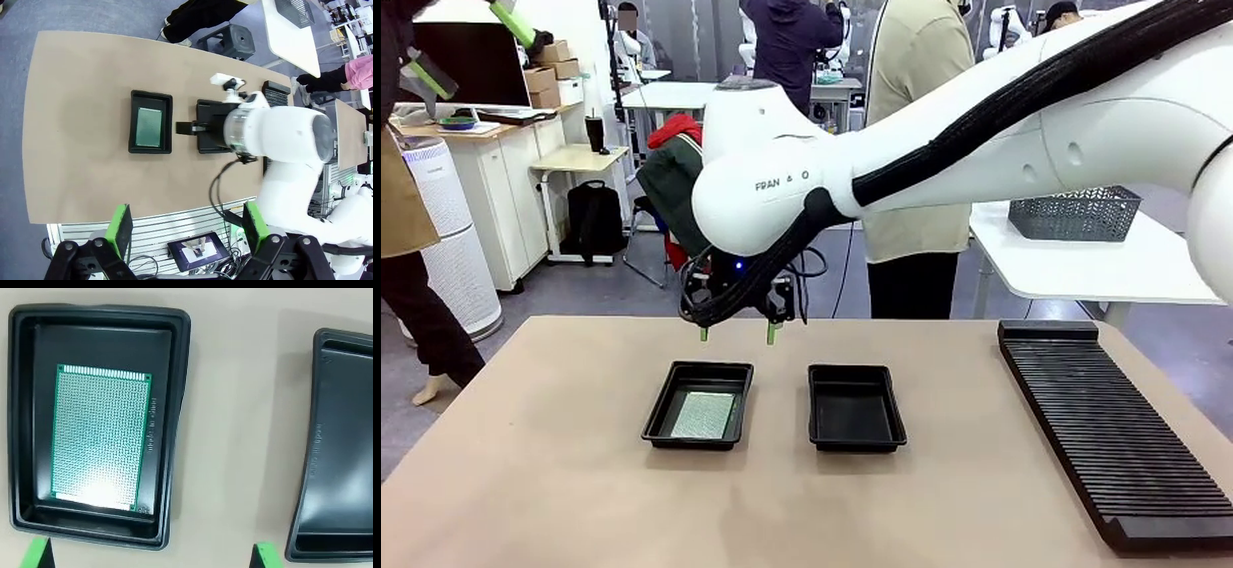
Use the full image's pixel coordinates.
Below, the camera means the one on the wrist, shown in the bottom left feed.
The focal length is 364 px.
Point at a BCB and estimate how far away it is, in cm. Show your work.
Location: (102, 437)
Edges: (90, 504), (105, 369)
Size in the image = sqrt((105 - 90)^2 + (504 - 369)^2) = 136 px
Physical size ≈ 12.0 cm
Depth = focal length * physical size / size in the image = 364 * 12.0 / 136 = 32.1 cm
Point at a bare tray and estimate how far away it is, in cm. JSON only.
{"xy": [365, 460], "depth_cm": 28.5}
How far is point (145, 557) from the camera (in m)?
0.331
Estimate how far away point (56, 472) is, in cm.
31.9
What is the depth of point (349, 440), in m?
0.282
